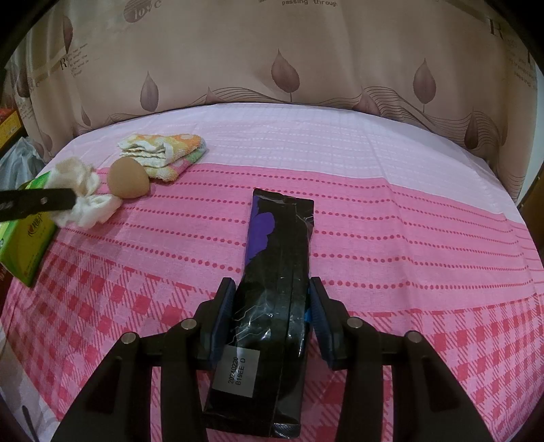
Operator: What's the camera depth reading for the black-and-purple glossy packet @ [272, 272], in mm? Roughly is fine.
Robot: Looks like 115 millimetres.
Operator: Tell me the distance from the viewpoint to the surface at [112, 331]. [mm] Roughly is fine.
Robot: Close to 99 millimetres.
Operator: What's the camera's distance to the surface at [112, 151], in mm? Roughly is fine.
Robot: It's about 272 millimetres away.
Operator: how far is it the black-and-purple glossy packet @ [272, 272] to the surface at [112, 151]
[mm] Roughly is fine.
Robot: About 360 millimetres apart.
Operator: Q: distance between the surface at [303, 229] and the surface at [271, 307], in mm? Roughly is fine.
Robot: approx 59 millimetres
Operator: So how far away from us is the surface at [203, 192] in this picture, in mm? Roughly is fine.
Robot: I'd estimate 182 millimetres.
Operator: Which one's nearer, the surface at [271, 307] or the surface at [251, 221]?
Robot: The surface at [271, 307] is in front.
